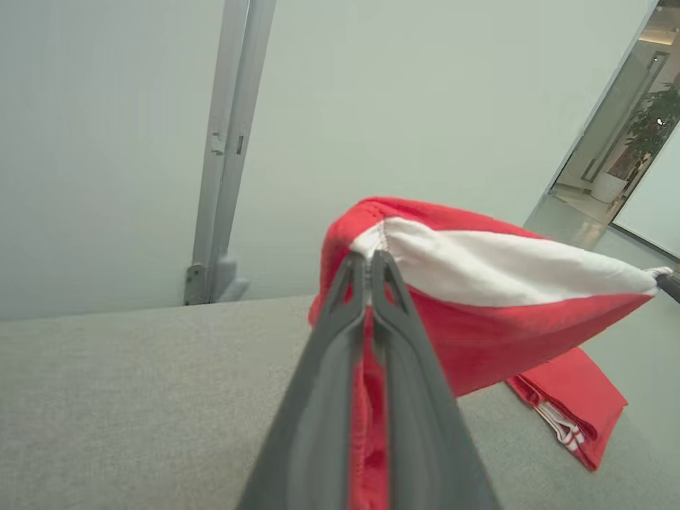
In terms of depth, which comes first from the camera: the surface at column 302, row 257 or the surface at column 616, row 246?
surface at column 302, row 257

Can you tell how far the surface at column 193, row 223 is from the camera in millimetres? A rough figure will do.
659

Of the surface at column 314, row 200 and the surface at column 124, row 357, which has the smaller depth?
surface at column 124, row 357

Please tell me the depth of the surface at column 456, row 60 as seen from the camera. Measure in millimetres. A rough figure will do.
705

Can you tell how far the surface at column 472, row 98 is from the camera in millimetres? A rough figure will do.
778

